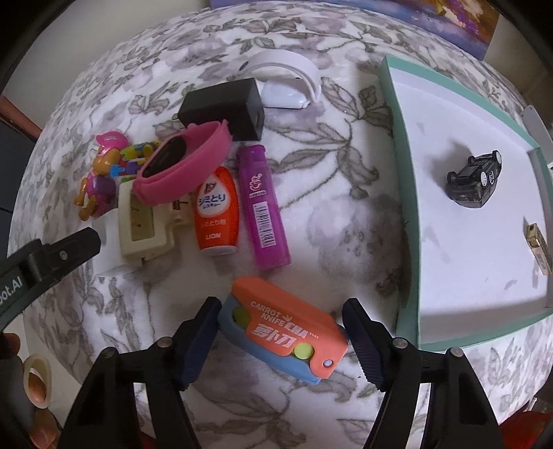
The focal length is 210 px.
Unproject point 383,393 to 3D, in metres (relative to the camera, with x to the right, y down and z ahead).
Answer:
(0.071, 0.104, 0.107)

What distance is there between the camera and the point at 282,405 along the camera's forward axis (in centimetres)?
11.1

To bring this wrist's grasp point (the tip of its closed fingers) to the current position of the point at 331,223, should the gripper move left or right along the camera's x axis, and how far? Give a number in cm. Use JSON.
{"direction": "right", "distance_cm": 3.1}

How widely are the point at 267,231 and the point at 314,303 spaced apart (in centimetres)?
5.0

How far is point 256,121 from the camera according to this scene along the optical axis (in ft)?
0.41

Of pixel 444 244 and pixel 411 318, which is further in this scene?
pixel 444 244

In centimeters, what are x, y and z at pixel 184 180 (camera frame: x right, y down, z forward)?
(-4.7, -3.1, 9.4)

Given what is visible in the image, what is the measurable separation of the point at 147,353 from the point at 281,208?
108mm

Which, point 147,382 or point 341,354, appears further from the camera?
point 341,354

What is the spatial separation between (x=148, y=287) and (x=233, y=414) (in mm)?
110

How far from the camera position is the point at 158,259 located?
133 millimetres

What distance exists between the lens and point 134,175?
0.11m

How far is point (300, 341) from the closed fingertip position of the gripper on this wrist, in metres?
0.04

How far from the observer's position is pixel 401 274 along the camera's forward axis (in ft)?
0.39

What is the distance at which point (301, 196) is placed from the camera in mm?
132

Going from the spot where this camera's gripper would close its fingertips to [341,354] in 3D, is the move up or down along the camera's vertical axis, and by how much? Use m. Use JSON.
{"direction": "down", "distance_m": 0.020}

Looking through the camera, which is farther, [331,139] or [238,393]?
[331,139]

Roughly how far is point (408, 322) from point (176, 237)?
0.15m

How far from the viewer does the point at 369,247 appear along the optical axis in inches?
4.88

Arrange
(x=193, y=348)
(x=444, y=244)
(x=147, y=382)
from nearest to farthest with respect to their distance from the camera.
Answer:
(x=147, y=382)
(x=193, y=348)
(x=444, y=244)

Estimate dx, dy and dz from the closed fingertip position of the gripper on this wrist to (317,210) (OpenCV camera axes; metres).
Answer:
(0.022, -0.057, 0.001)

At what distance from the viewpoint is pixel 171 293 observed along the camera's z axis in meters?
0.13

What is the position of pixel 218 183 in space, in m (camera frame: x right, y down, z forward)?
(-0.036, -0.035, 0.118)

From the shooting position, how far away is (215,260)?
129mm

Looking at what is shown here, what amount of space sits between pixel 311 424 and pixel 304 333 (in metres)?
0.08

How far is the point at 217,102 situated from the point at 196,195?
60 millimetres

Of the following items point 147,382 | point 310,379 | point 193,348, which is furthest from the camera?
point 310,379
